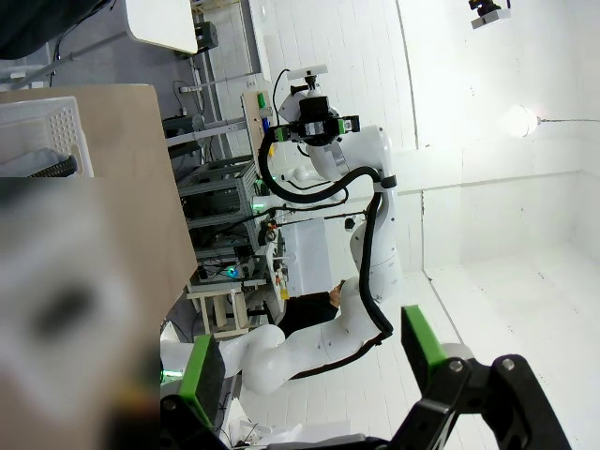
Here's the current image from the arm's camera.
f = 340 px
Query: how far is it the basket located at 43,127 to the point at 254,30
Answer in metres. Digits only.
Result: 3.34
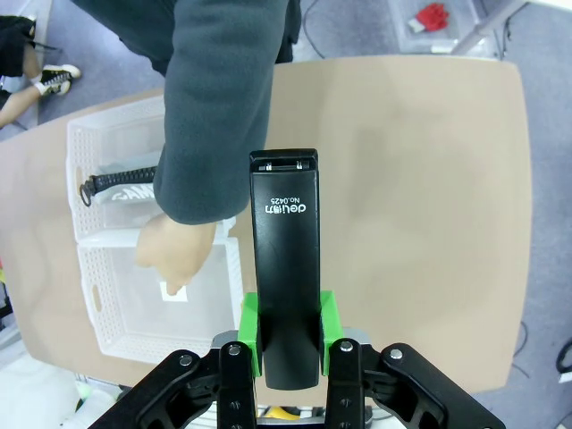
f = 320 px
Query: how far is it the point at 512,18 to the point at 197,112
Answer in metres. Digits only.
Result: 1.68
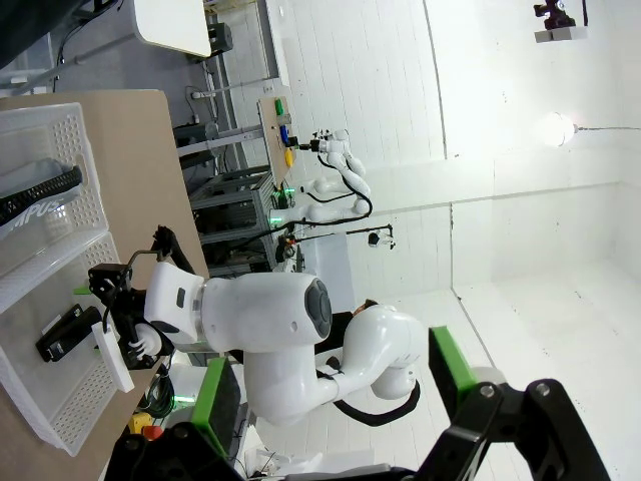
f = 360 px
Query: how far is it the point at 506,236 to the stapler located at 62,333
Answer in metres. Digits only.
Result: 5.15
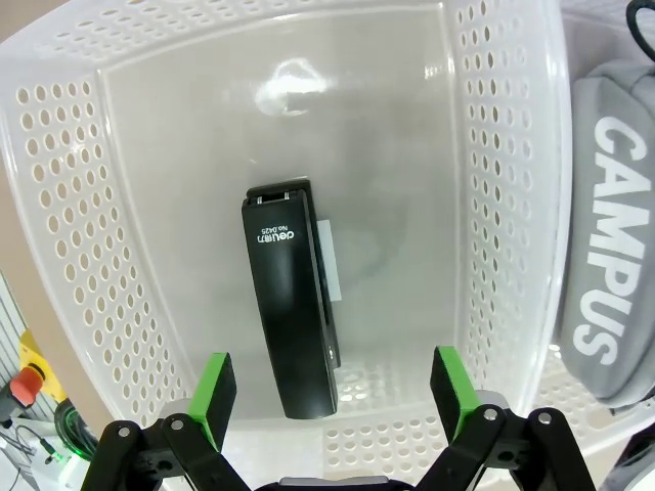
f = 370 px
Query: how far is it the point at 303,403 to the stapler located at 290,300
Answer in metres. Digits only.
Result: 0.06
